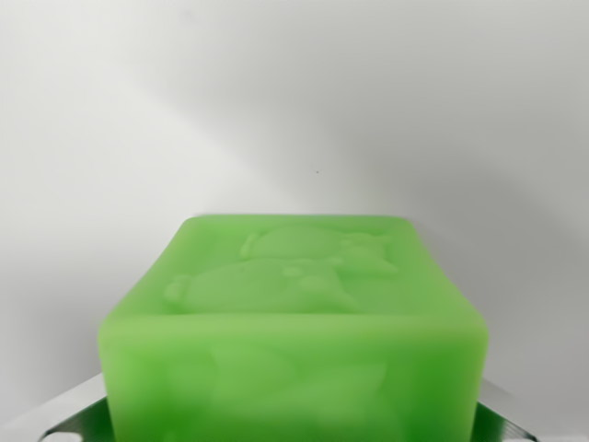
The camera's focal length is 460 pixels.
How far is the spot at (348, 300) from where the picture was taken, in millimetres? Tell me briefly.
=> 75 millimeters or so.
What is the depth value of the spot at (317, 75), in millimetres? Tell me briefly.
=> 103 millimeters from the camera.
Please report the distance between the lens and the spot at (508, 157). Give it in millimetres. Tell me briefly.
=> 109 millimeters or so.
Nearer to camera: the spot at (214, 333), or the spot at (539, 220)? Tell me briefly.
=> The spot at (214, 333) is closer to the camera.
